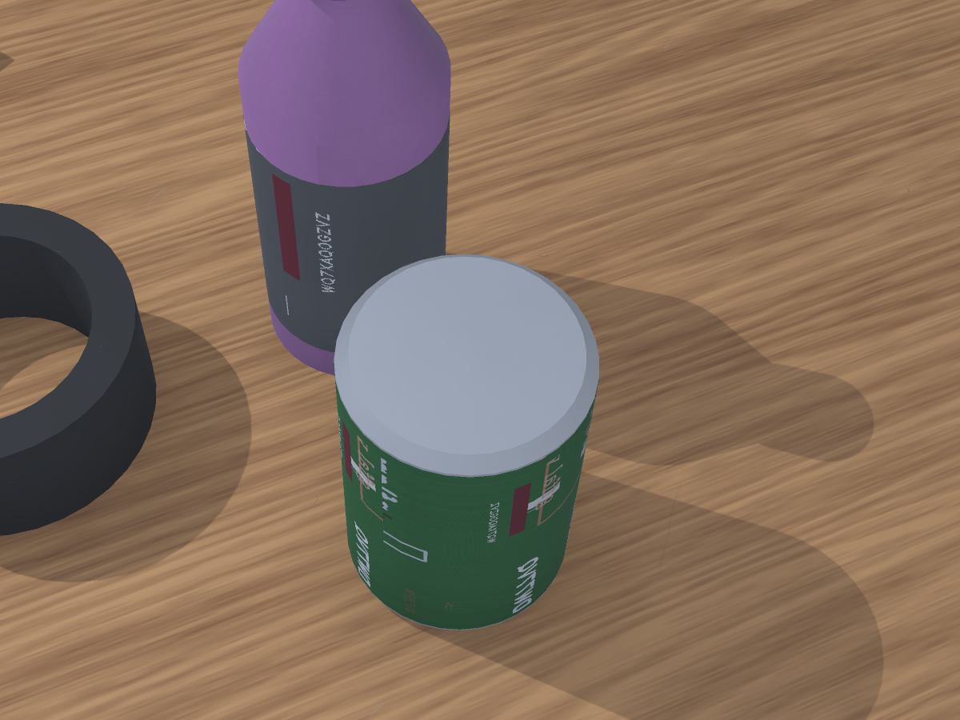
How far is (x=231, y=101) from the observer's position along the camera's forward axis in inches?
23.74

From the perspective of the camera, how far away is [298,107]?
0.425m

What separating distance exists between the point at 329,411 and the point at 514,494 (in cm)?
13.6

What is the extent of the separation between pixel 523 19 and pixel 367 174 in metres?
0.223

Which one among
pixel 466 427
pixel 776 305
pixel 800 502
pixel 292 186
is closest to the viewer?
pixel 466 427

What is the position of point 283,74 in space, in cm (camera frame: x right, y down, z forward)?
(-5.7, -8.2, 42.3)

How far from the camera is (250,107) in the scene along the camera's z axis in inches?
17.18

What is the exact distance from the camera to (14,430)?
45.7cm

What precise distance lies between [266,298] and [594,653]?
0.596 ft

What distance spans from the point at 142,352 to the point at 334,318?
66 mm

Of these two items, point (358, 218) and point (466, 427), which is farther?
point (358, 218)

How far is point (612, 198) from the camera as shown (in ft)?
1.910

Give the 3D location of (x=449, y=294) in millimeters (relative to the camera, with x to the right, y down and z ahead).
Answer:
(-9, -18, 416)

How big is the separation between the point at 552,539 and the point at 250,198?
0.206m

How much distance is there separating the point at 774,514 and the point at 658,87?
20.3 cm

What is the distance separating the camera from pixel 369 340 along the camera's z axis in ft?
1.334

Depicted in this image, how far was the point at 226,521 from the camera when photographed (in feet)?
1.628

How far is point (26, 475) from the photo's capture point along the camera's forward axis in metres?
0.465

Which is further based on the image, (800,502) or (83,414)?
(800,502)

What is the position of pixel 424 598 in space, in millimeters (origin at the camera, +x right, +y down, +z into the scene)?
(-17, 74, 457)

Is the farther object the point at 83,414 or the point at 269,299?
the point at 269,299

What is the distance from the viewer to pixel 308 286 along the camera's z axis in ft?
1.605

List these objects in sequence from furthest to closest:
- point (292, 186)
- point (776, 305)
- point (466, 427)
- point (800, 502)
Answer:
point (776, 305) > point (800, 502) > point (292, 186) > point (466, 427)
